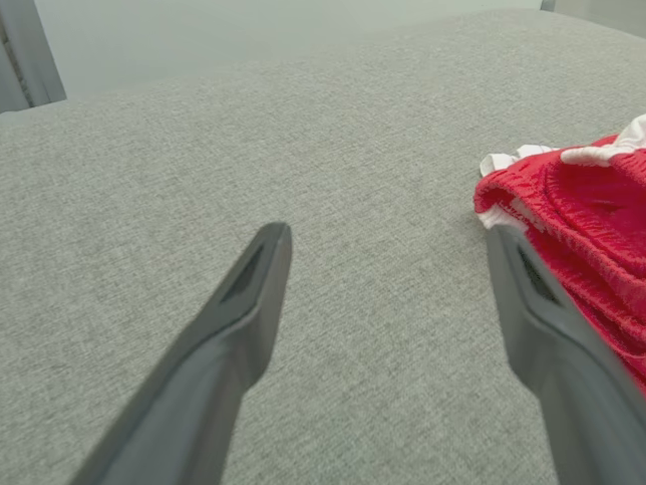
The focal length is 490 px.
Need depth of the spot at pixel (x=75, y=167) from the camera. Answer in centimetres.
24.9 centimetres
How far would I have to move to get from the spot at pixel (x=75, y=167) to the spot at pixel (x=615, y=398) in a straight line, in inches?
9.9 inches
